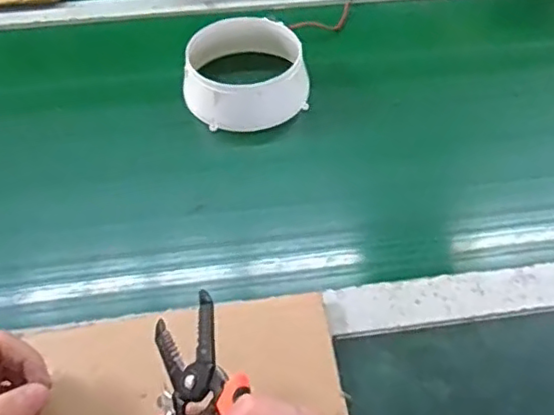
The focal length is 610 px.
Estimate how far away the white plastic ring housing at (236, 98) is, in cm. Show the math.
Edge pixels: (183, 76), (308, 76)
Actual size ≈ 12.8 cm
Size in pixels = 308 − 183 = 125 px
Depth = focal length × actual size ÷ size in pixels = 610 × 12.8 ÷ 125 = 62.5 cm
